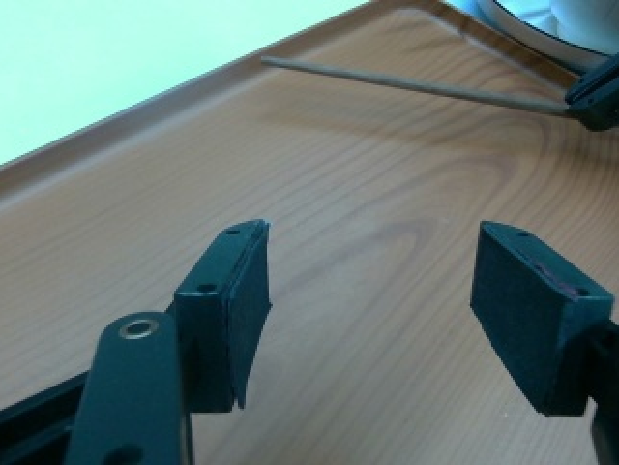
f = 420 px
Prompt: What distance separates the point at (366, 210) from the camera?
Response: about 20.7 centimeters

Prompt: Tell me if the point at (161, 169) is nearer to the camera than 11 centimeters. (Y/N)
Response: N

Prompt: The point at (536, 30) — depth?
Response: about 26.3 centimeters

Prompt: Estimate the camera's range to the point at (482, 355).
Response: about 16.9 centimeters

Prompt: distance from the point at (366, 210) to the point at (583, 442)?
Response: about 13.0 centimeters

